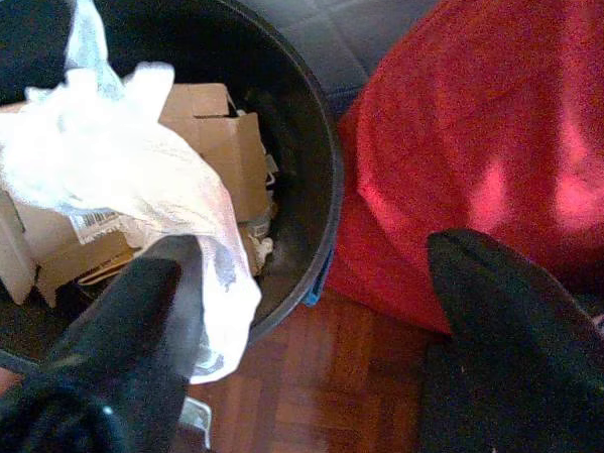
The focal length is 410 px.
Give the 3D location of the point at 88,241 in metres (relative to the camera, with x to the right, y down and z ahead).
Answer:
(-0.210, 0.015, 0.399)

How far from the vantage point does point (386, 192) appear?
29.3cm

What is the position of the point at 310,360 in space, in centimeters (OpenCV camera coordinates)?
(1.2, 20.0, 60.7)

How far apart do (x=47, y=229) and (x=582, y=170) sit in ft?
1.377

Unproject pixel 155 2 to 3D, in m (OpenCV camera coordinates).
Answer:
(-0.120, -0.184, 0.333)

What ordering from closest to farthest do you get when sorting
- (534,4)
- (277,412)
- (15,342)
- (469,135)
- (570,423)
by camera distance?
(570,423)
(534,4)
(469,135)
(15,342)
(277,412)

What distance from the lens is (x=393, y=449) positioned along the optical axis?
61.3 cm

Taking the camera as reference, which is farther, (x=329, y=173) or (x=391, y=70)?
(x=329, y=173)

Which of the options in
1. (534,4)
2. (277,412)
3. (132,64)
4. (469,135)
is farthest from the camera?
(277,412)

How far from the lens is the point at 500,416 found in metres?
0.072

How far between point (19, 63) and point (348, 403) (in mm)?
571

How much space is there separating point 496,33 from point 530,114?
0.126 ft

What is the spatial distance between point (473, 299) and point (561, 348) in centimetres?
2.0

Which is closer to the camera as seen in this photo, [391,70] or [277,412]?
[391,70]

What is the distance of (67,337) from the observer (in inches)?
2.44

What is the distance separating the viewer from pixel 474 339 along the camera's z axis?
0.267ft

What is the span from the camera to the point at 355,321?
2.062 feet

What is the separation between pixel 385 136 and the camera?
0.265 m

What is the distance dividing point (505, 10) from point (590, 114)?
5.6 centimetres

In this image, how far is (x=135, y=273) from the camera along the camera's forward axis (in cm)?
7.4

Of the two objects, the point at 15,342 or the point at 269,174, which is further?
the point at 269,174

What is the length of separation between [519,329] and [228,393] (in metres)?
0.569

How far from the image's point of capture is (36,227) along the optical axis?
0.379m
